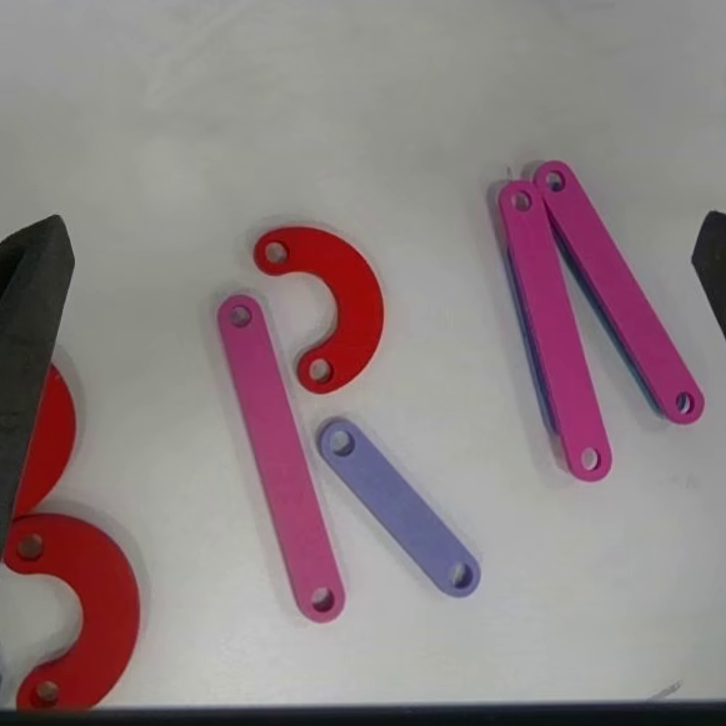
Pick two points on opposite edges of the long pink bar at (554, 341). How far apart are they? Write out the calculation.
Real size ≈ 13.0 cm
Edges: (512, 181), (591, 480)
Apparent size = √((591 − 512)² + (480 − 181)²) = 309 px
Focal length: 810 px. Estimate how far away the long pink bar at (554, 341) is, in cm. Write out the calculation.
Depth = focal length × real size ÷ apparent size = 810 × 13.0 ÷ 309 = 34.1 cm
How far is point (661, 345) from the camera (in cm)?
35.1
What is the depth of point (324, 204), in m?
0.339
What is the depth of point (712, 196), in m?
0.384
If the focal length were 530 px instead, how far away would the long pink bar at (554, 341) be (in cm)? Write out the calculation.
Depth = focal length × real size ÷ apparent size = 530 × 13.0 ÷ 309 = 22.3 cm
